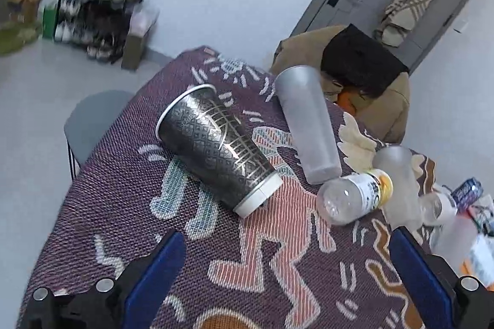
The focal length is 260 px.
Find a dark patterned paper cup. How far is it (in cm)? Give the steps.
Pixel: (197, 128)
Edges: (194, 174), (243, 128)
Apparent size = sqrt((243 - 194)**2 + (174 - 128)**2) = 67 px
Actual size ~ 7.1 cm
Depth = focal length * actual size / apparent size = 260 * 7.1 / 67 = 27.6 cm
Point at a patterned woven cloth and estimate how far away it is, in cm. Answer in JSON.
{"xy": [287, 328], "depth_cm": 21.9}
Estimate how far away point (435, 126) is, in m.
1.402
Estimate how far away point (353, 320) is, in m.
0.259
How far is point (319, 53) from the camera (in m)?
0.989
